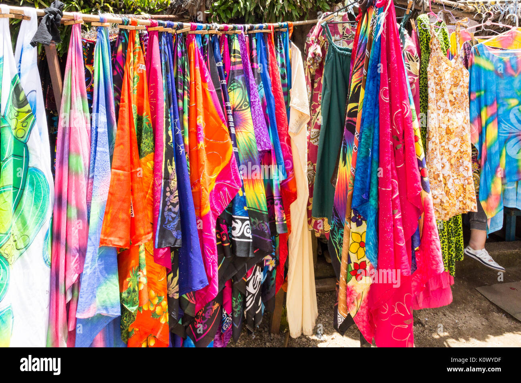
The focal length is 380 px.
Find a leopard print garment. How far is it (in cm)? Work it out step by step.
Pixel: (451, 225)
Edges: (422, 15), (451, 275)
Apparent span = √((451 − 422)² + (275 − 15)²) = 262 px
Actual span ≈ 130.5 cm
Distance = focal length × actual span / apparent span = 380 × 130.5 / 262 = 189.3 cm
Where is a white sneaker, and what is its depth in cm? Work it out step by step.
Pixel: (483, 258)
Edges: (465, 247), (505, 270)
Apparent span = √((505 − 465)² + (270 − 247)²) = 46 px
Actual span ≈ 27.4 cm
Distance = focal length × actual span / apparent span = 380 × 27.4 / 46 = 226.3 cm
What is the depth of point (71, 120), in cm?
138.3
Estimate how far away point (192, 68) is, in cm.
158.0
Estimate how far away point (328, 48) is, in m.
1.760
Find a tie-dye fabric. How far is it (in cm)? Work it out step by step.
Pixel: (71, 198)
Edges: (63, 344), (78, 16)
Apparent span = √((78 − 63)² + (344 − 16)²) = 328 px
Actual span ≈ 120.2 cm
Distance = focal length × actual span / apparent span = 380 × 120.2 / 328 = 139.3 cm
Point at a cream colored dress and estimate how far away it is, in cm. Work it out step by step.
Pixel: (298, 213)
Edges: (292, 43), (300, 332)
Apparent span = √((300 − 292)² + (332 − 43)²) = 289 px
Actual span ≈ 147.0 cm
Distance = focal length × actual span / apparent span = 380 × 147.0 / 289 = 193.3 cm
